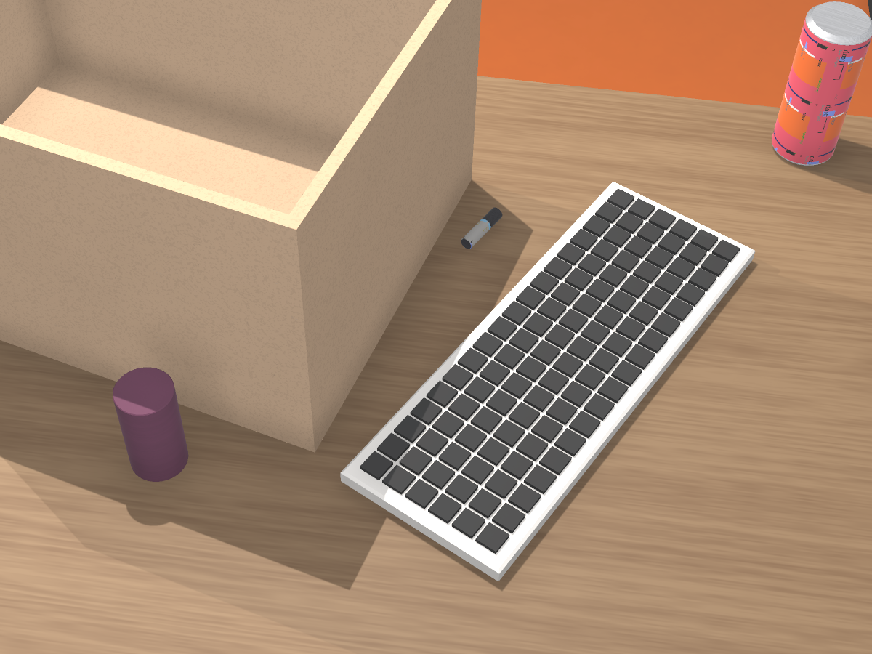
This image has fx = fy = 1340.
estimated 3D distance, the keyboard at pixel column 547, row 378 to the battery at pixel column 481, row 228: 0.163 m
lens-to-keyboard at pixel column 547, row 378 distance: 0.953 m
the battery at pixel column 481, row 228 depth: 1.059 m
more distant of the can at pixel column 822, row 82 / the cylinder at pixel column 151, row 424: The can
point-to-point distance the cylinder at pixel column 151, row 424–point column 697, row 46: 2.053 m
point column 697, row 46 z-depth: 2.683 m
